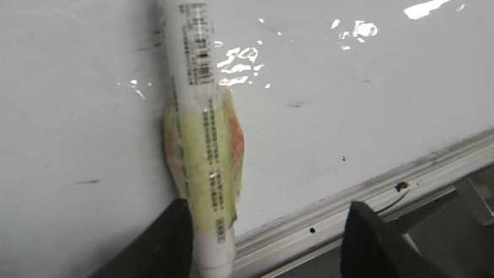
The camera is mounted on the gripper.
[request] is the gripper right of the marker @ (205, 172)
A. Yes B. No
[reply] A
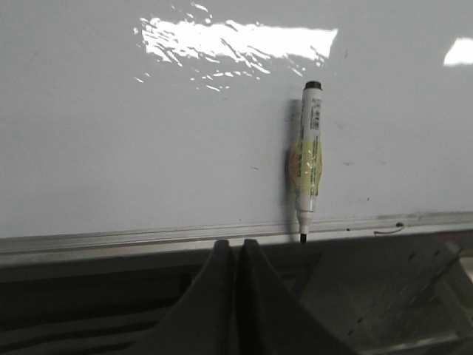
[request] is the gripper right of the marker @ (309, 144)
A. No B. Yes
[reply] A
